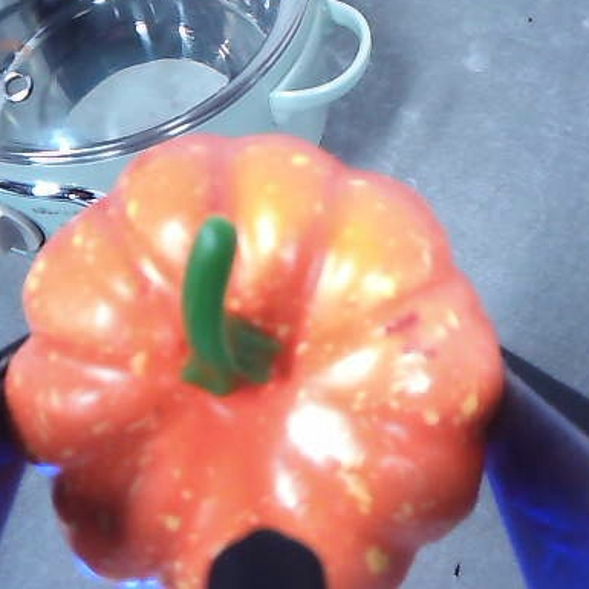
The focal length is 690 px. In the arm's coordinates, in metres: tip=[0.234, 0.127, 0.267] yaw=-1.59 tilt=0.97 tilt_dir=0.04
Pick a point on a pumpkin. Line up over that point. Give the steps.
Pumpkin: at (260, 375)
Going straight down, the gripper lands at: (254, 352)
Offset right in the picture ≈ 0.003 m
Offset up in the picture ≈ -0.019 m
Picture right, in the arm's axes = (cos(yaw), sin(yaw)) = (cos(-1.59), sin(-1.59)) = (-0.019, -1.000)
Picture up, in the arm's axes = (-sin(yaw), cos(yaw)) = (1.000, -0.019)
Move = offset right × picture right + offset up × picture up = 0.003 × (-0.019, -1.000) + (-0.019) × (1.000, -0.019) = (-0.019, -0.003) m
Goal = tip + move = (0.234, 0.127) + (-0.019, -0.003) = (0.215, 0.124) m
Distance to move = √((-0.019)² + (-0.003)²) = 0.019 m
Lined up already (within 0.02 m)? 0.019 < 0.02, so yes
